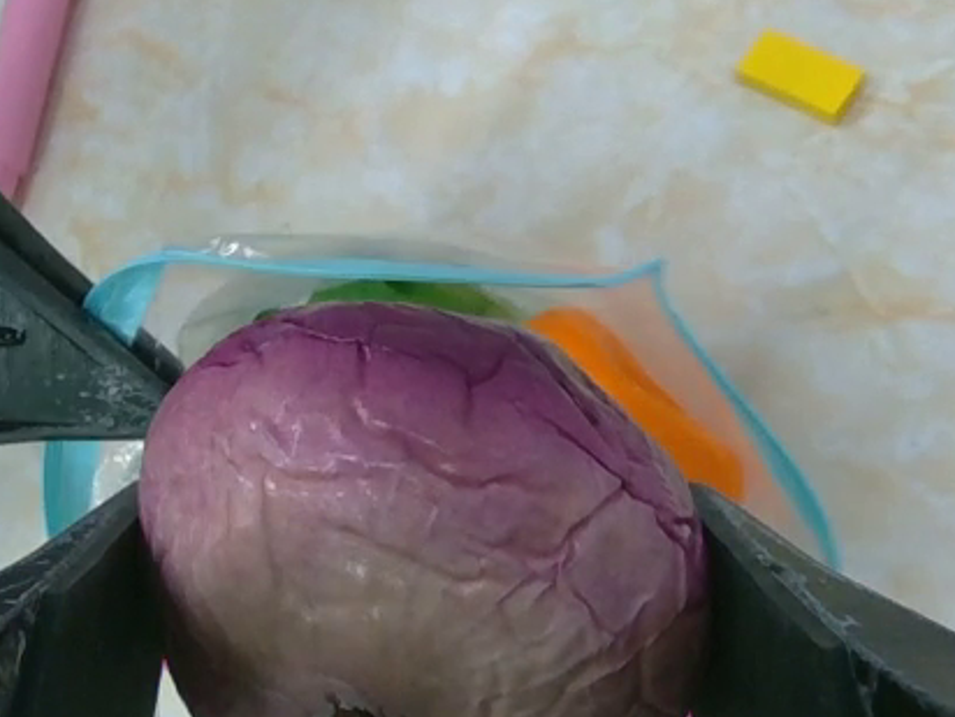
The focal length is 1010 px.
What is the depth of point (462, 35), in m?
0.518
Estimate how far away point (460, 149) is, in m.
0.499
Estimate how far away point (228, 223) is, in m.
0.529
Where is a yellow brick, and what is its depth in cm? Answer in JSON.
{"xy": [786, 68], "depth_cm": 44.4}
